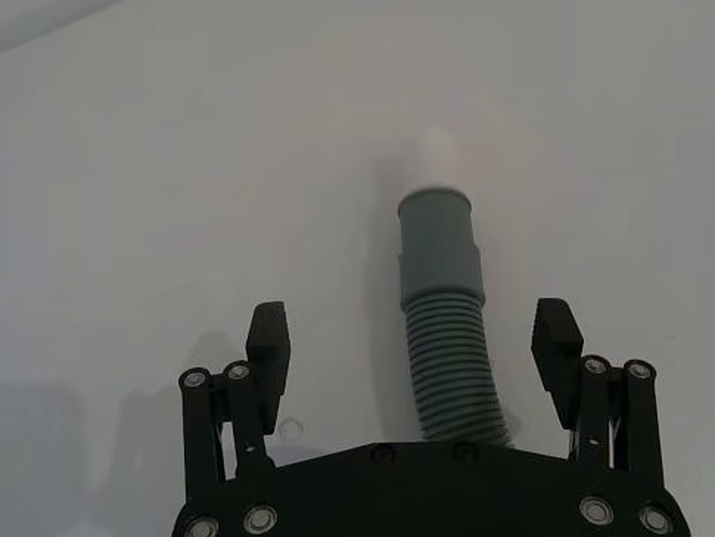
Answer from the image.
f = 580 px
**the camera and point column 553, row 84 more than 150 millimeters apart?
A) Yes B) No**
A

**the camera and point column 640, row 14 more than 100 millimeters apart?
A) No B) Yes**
B

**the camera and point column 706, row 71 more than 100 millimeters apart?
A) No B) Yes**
B

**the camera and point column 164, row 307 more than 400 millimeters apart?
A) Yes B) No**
B

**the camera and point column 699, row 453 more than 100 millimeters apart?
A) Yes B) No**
A

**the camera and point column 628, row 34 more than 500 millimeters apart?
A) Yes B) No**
B

